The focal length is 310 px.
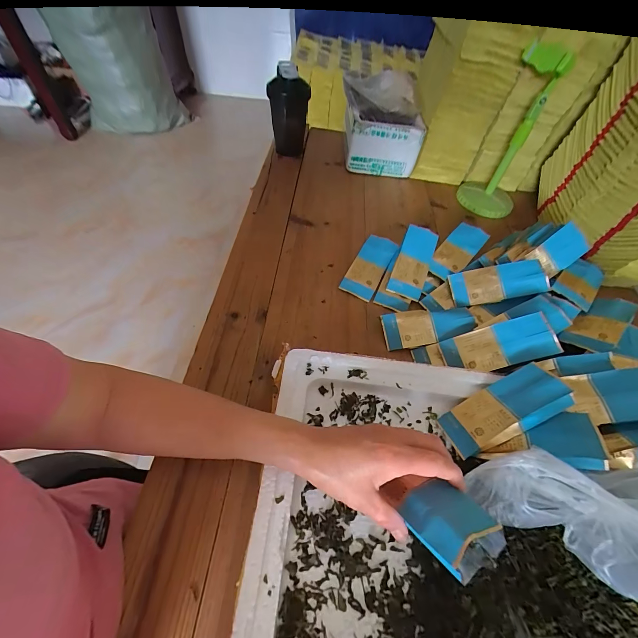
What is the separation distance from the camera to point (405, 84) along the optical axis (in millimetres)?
683

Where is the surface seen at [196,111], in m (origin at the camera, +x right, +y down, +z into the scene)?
(-0.775, -1.308, 1.960)

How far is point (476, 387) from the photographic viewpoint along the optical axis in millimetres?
370

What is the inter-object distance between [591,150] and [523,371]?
505mm

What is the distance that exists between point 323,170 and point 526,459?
0.670m

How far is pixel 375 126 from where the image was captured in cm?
65.4

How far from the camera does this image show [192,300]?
1.211 meters

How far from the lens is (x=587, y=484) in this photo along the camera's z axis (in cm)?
23.7

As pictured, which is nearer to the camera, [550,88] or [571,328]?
[571,328]

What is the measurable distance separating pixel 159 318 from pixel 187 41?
1.415 meters

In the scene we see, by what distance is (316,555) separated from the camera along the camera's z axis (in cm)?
27.9

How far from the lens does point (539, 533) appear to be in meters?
0.268

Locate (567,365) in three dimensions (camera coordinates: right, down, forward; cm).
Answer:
(30.0, 5.6, 37.5)

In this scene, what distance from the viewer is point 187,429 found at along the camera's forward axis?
291 millimetres

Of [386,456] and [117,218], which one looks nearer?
[386,456]

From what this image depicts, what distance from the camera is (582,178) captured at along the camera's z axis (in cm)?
58.4

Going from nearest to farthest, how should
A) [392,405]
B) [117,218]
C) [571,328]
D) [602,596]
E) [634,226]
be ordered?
[602,596]
[392,405]
[571,328]
[634,226]
[117,218]

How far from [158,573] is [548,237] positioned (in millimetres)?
651

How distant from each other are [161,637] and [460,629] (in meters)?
0.241

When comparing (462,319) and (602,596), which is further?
(462,319)

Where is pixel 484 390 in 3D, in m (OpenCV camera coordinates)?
(0.190, 0.082, 0.357)

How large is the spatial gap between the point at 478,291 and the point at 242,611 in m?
0.464

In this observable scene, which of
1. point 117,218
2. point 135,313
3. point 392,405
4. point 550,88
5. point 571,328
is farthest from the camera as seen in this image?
point 117,218
